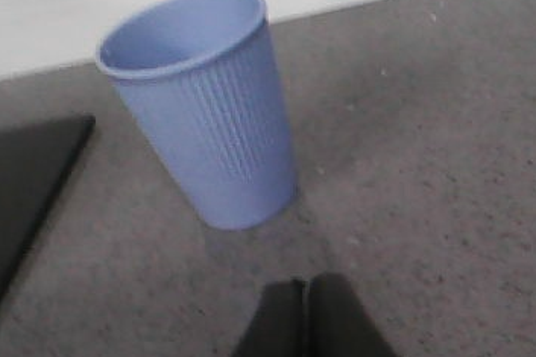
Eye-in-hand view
Check whether the pale blue ribbed cup measures more than 5 in from side to side.
(1) Yes (2) No
(2) No

Along its longest axis, how long is the pale blue ribbed cup?
(1) 4.7 in (2) 6.9 in (3) 3.2 in
(1) 4.7 in

